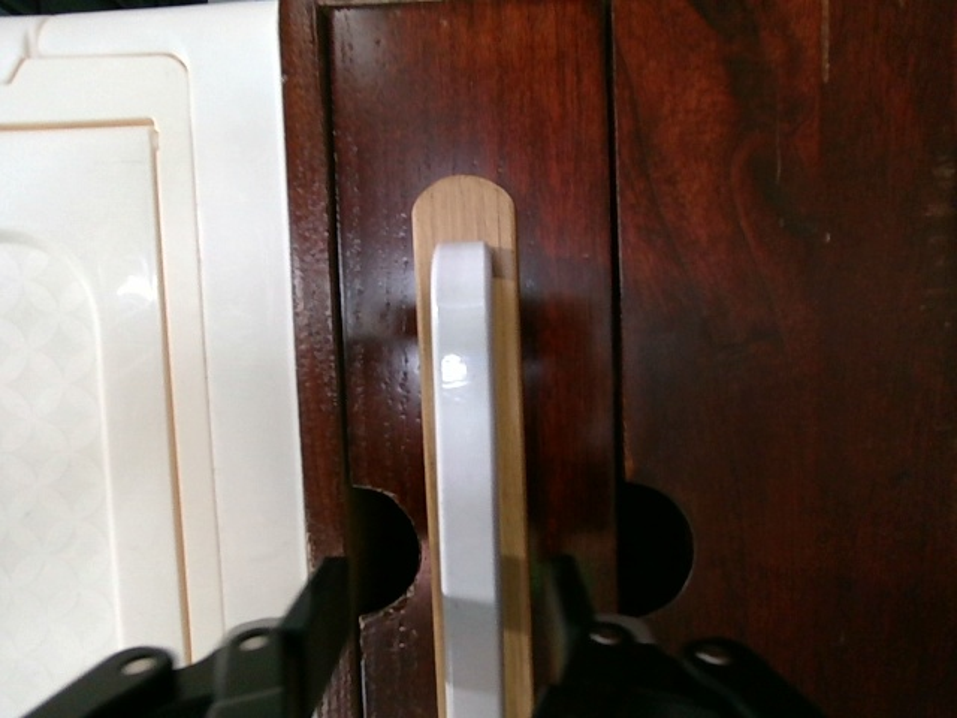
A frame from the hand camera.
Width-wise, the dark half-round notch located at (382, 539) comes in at 2.0 centimeters.
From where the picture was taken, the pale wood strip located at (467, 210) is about 16.3 centimeters away.
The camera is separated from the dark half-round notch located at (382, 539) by 17.9 centimeters.
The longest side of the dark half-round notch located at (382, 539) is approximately 3.6 centimeters.
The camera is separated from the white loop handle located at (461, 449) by 14.0 centimeters.
